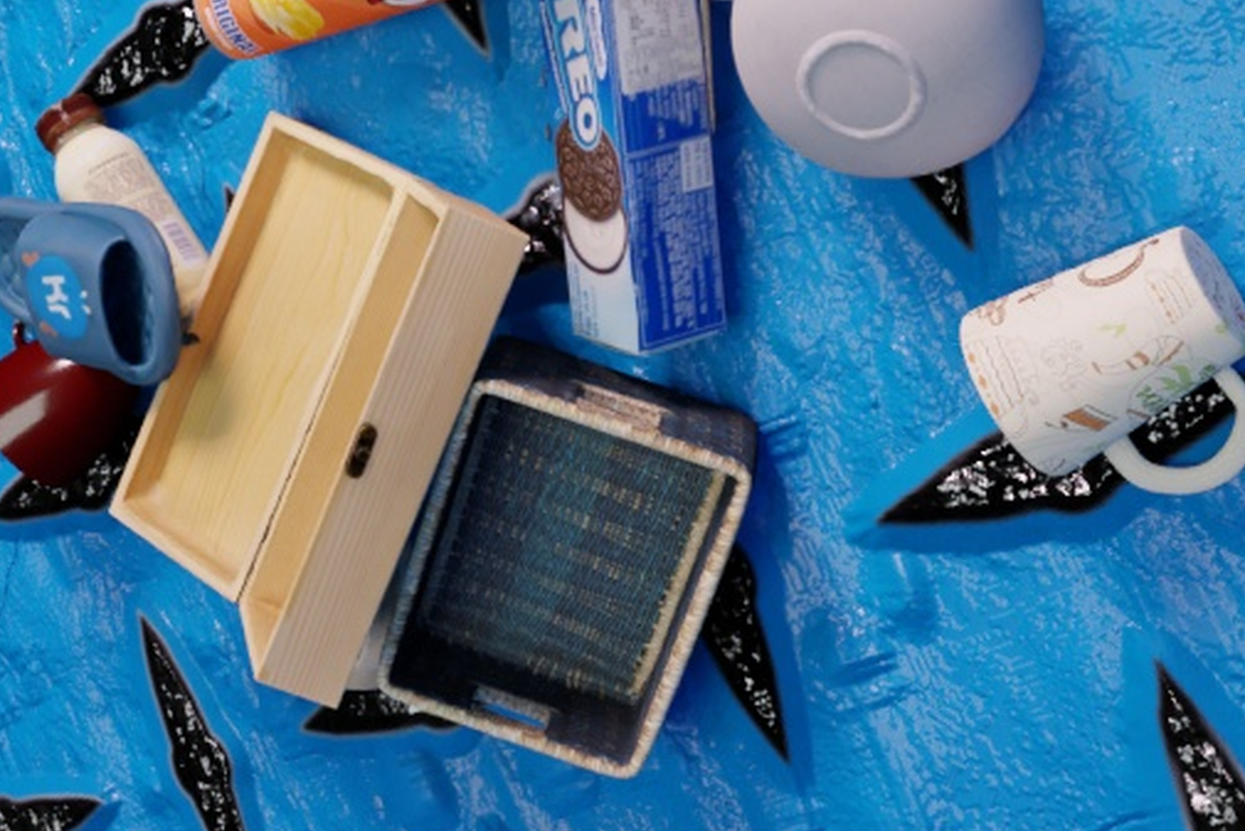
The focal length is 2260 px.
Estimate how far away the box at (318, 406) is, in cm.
117.9
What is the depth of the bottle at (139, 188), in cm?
132.2
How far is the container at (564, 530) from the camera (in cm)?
113.2
